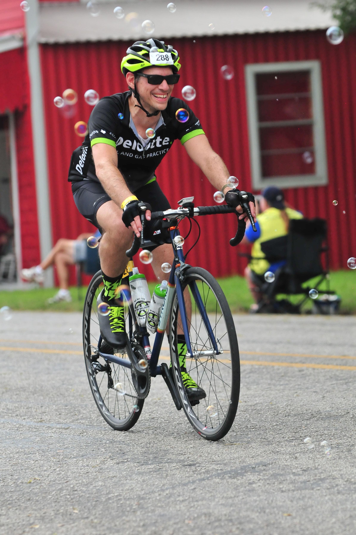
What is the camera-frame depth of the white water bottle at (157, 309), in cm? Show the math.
Edges: (162, 280), (149, 331)
Actual size parallel to the image plane ≈ 27.9 cm
Size in the image = √((162 - 149)² + (331 - 280)²) = 53 px
Focal length ≈ 1560 px
Depth = focal length · actual size / size in the image = 1560 · 27.9 / 53 = 821.2 cm
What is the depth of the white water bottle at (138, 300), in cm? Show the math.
Edges: (132, 267), (145, 326)
Actual size parallel to the image plane ≈ 32.8 cm
Size in the image = √((145 - 132)² + (326 - 267)²) = 60 px
Depth = focal length · actual size / size in the image = 1560 · 32.8 / 60 = 852.8 cm
